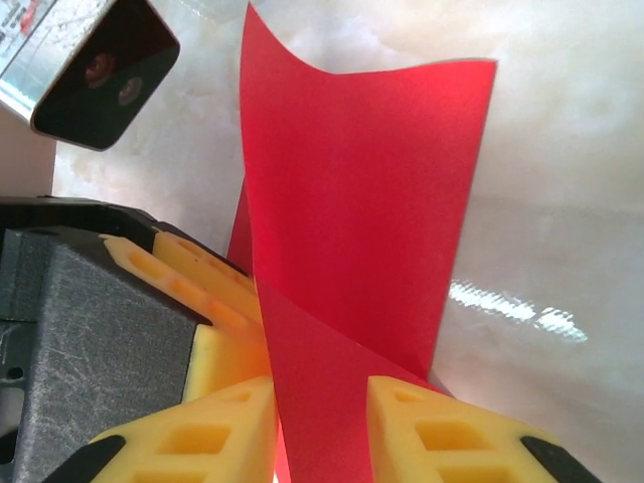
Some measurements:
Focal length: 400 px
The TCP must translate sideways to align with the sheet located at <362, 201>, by 1.3 centimeters to the right.
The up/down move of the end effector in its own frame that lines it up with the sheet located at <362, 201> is 2.9 centimeters up.
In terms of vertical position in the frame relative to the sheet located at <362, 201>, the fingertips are further down.
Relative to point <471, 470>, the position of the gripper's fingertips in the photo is higher.
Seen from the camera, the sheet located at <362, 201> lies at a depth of 12.8 centimeters.
